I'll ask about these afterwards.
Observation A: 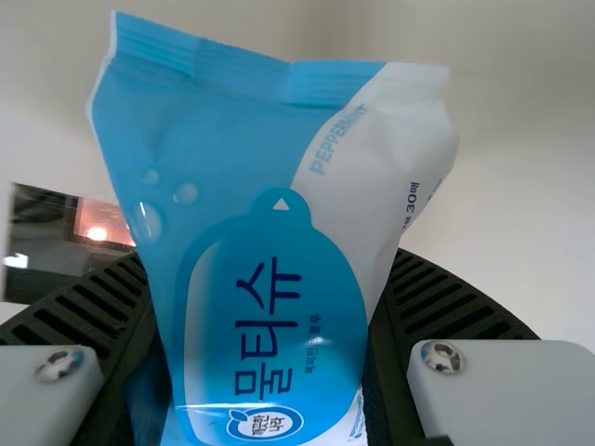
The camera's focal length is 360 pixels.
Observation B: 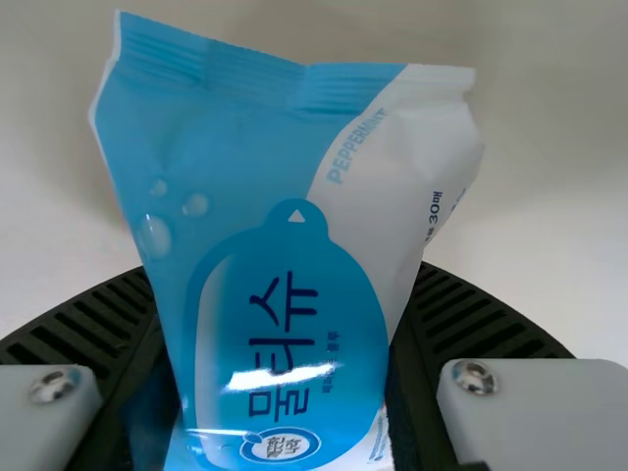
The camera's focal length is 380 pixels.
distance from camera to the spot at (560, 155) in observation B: 14.5 centimetres.
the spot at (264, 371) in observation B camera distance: 8.2 centimetres.
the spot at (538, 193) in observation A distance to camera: 20.6 centimetres.
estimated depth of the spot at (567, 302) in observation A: 24.3 centimetres.
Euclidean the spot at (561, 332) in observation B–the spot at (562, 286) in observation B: 3.4 centimetres.
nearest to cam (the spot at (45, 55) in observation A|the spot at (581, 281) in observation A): The spot at (45, 55) in observation A.
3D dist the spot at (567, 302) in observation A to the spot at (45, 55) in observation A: 32.3 centimetres.
